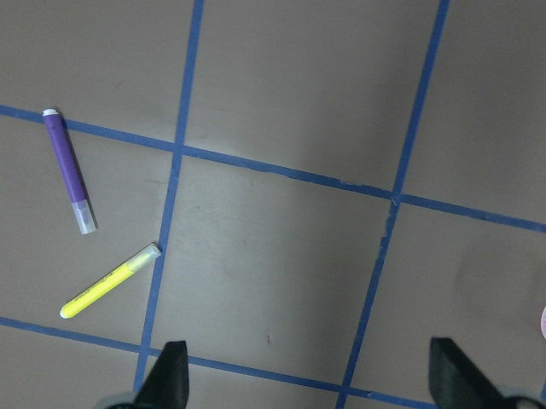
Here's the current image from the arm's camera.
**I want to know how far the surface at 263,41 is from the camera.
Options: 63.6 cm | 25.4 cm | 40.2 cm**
40.2 cm

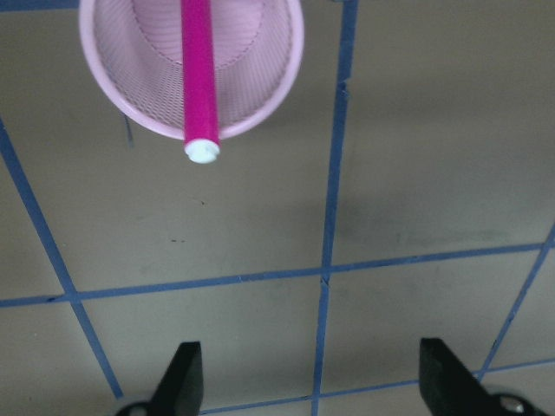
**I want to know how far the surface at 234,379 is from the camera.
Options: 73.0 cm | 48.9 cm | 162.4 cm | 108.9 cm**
48.9 cm

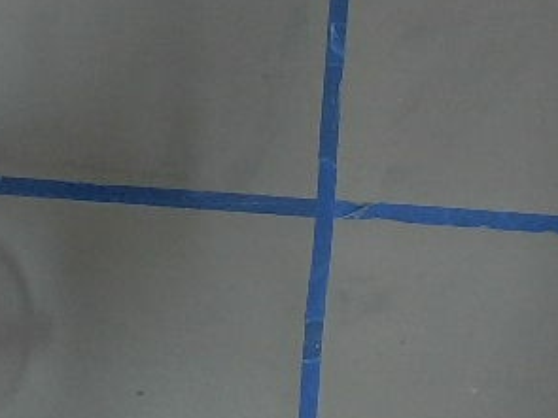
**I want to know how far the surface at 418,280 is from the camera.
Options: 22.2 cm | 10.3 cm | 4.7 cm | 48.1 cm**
48.1 cm

